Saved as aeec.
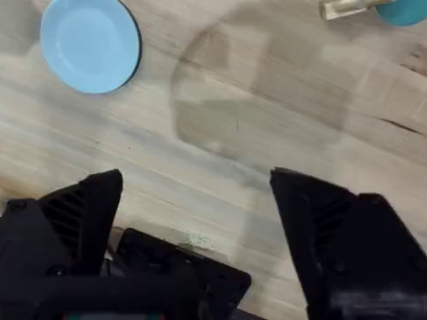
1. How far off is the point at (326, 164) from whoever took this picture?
41.6cm.
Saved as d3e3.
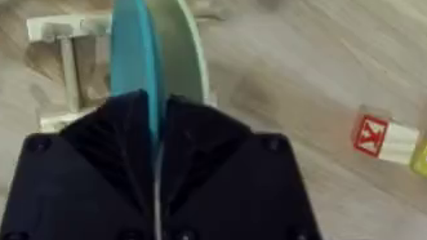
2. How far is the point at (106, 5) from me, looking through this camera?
31.7cm.
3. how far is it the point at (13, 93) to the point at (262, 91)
18.7cm.
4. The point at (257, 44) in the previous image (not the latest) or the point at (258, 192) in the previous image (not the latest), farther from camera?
The point at (258, 192) in the previous image (not the latest).
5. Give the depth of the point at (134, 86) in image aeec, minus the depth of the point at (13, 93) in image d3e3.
7.6cm.
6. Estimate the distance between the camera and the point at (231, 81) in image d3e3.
36.5cm.
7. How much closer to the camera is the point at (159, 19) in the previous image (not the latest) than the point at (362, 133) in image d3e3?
5.5cm.
